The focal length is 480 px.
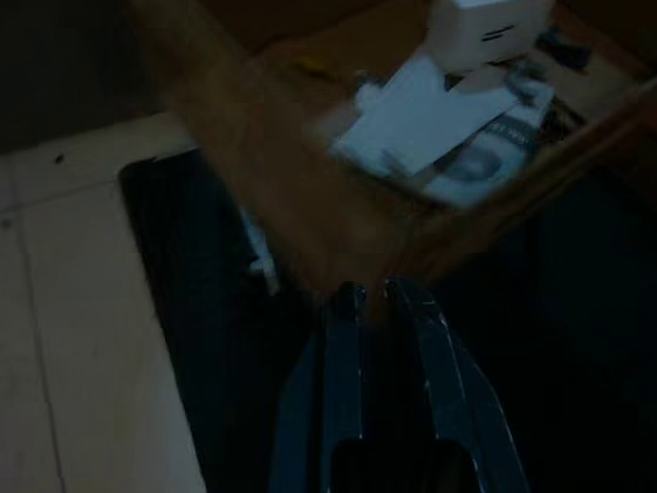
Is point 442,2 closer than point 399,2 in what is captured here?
Yes

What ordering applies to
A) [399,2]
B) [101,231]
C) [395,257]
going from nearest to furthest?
[395,257], [399,2], [101,231]

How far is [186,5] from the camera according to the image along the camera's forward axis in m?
0.248

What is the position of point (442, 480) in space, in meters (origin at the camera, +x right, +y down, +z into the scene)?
(0.016, 0.033, 0.067)

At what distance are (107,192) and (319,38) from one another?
54.6 cm

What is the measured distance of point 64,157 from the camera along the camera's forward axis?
871 mm

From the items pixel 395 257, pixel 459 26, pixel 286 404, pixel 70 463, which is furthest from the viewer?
pixel 70 463

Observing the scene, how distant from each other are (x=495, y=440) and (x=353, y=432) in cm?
2.0

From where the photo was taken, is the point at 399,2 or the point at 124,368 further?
the point at 124,368

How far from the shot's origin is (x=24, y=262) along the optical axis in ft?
2.555

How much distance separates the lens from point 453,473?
6.6 cm

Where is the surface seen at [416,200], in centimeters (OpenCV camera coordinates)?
(6.8, -3.5, 36.8)

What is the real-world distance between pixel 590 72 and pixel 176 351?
631 millimetres

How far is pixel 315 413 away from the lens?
0.071 meters

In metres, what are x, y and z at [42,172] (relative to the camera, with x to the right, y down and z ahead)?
(-0.509, -0.132, 0.860)

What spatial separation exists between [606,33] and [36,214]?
2.868 feet

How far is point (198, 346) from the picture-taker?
2.313ft

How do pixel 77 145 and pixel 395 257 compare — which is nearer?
pixel 395 257

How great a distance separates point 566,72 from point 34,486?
79.9 centimetres

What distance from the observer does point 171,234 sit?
0.793 metres

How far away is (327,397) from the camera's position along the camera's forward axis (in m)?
0.071

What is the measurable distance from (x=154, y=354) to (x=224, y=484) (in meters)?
0.207

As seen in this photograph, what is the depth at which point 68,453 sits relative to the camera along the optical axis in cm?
64.7
